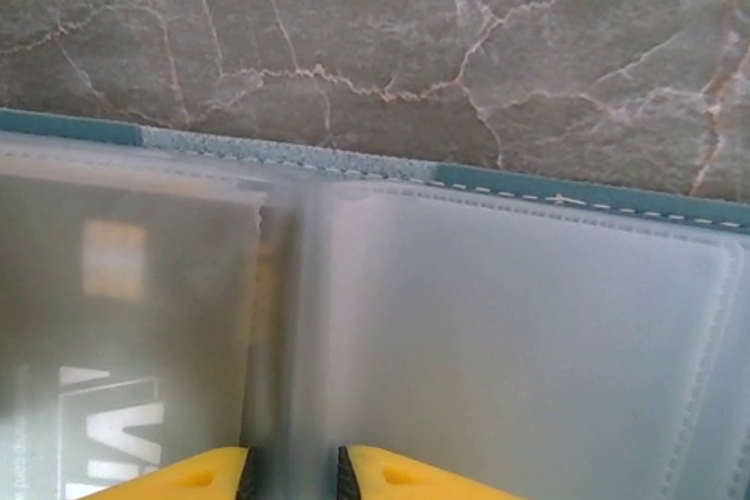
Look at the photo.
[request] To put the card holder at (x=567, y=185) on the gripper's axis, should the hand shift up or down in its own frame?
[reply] In the gripper frame, the vertical direction toward the card holder at (x=567, y=185) is up.
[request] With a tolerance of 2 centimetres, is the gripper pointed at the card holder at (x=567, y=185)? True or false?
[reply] false
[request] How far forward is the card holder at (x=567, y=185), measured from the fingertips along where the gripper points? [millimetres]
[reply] 7 millimetres along the approach axis.
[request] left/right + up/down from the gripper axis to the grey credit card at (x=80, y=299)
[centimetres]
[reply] Go 3.2 centimetres to the left and 2.8 centimetres up.
